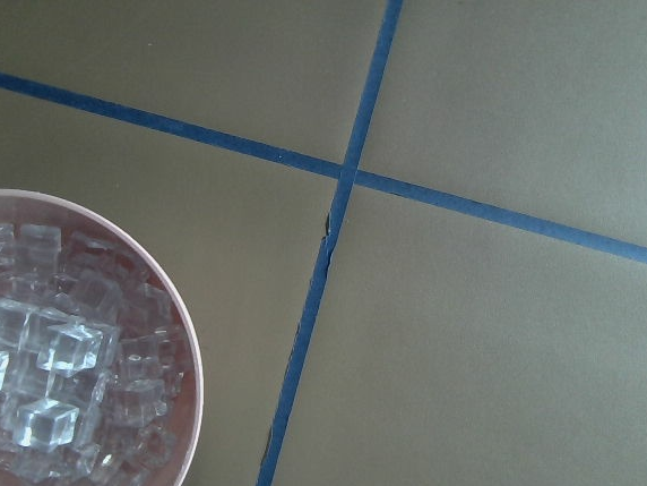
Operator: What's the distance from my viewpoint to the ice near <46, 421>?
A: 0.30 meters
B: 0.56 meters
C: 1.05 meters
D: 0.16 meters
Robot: A
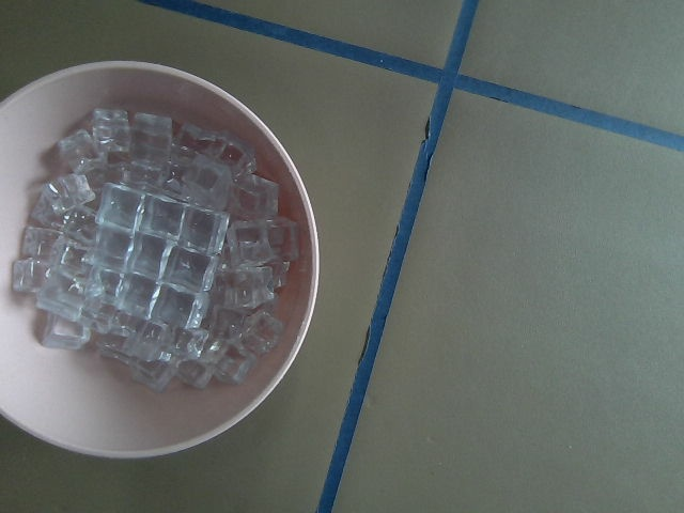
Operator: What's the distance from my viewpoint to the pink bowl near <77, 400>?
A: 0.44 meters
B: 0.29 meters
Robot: B
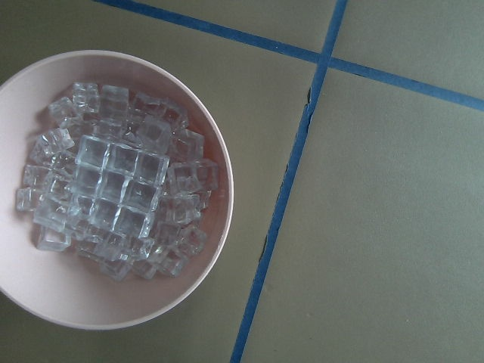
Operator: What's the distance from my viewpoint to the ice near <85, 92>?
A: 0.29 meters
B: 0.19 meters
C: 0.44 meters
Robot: A
